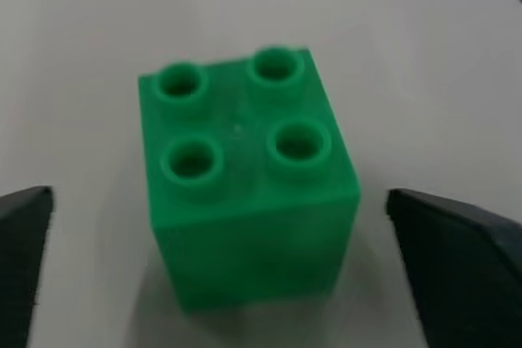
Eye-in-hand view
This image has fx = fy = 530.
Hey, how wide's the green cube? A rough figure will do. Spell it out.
Thirty-three millimetres
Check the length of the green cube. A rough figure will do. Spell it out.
Forty-eight millimetres
